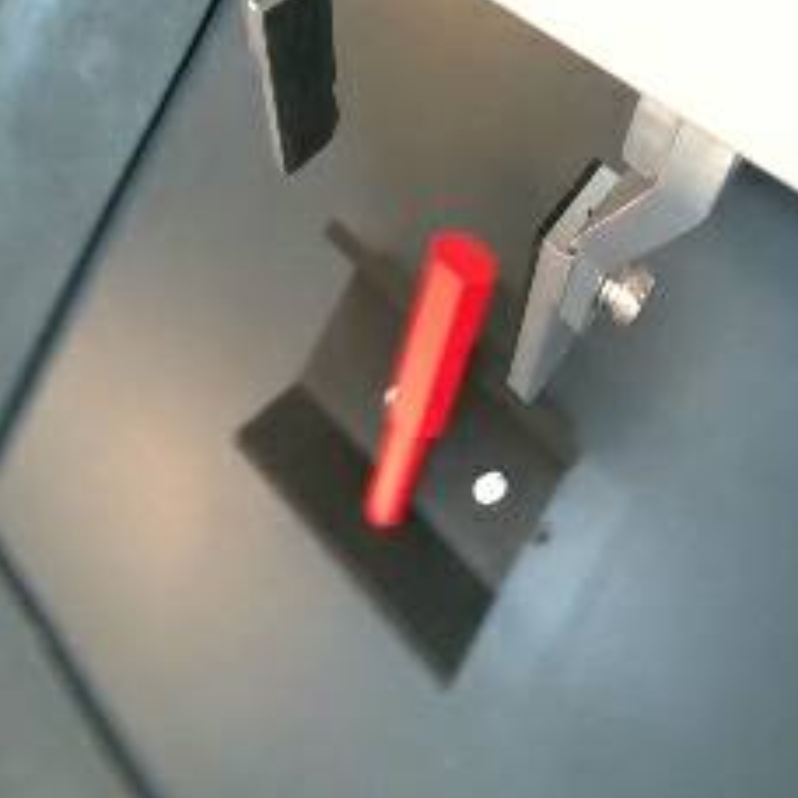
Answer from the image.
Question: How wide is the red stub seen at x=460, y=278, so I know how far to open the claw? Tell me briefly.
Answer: To fit around the red stub seen at x=460, y=278, the fingers should spread 2.2 cm.

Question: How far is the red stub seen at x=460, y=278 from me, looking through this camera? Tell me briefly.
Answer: Along the camera's viewing axis, the red stub seen at x=460, y=278 is 17.1 cm out.

